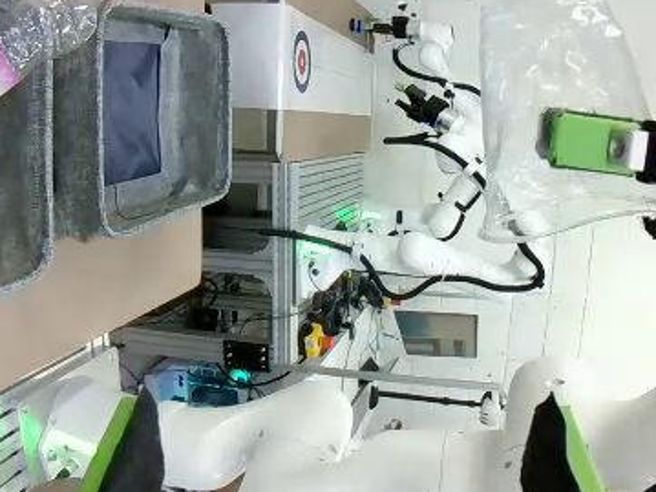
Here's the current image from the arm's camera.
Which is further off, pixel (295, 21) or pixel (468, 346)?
pixel (468, 346)
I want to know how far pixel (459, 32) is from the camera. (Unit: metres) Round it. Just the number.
3.2
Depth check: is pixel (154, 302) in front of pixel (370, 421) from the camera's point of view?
Yes.
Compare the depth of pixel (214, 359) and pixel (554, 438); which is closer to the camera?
pixel (554, 438)
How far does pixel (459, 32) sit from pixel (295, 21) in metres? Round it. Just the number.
1.7
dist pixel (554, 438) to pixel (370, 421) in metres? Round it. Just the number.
3.0
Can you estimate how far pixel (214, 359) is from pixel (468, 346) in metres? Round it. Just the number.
1.4
